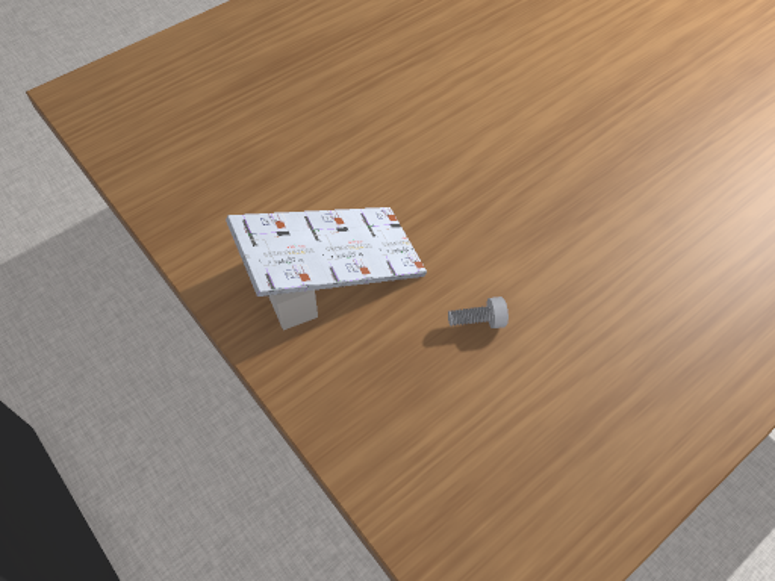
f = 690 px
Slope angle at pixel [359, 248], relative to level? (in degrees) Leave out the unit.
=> 23
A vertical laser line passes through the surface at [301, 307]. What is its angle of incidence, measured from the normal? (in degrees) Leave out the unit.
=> 90
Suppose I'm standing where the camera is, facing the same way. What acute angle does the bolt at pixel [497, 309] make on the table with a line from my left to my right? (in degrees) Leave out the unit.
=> 9
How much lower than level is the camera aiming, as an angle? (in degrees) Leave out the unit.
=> 59
